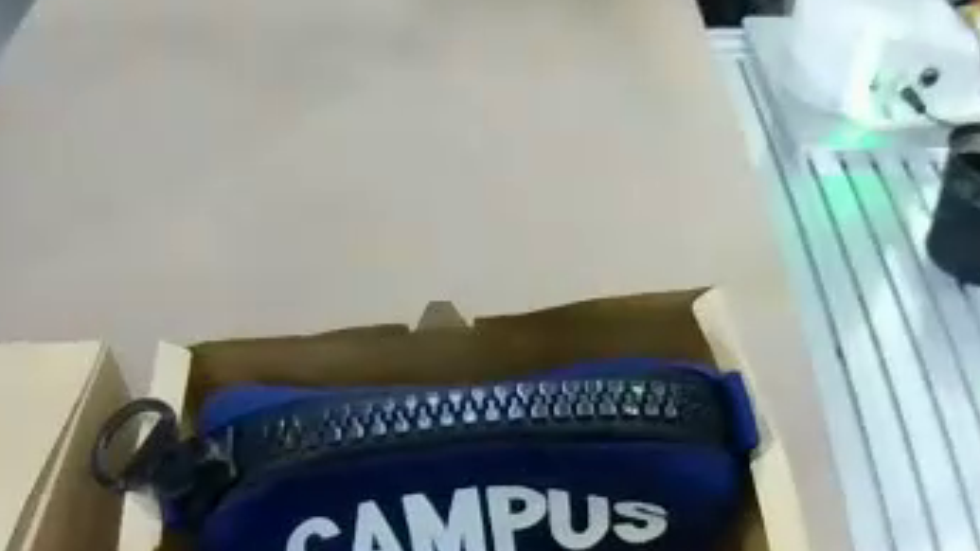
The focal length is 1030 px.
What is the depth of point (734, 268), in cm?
54.2
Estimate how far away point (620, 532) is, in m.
0.379
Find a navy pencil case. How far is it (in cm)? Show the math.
Location: (475, 495)
Opposite edges: (163, 509), (746, 468)
Span in pixels = sqrt((746 - 163)**2 + (509 - 468)**2) = 584 px
Physical span ~ 21.4 cm
Distance = focal length * physical span / span in pixels = 1030 * 21.4 / 584 = 37.7 cm
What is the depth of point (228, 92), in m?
0.731
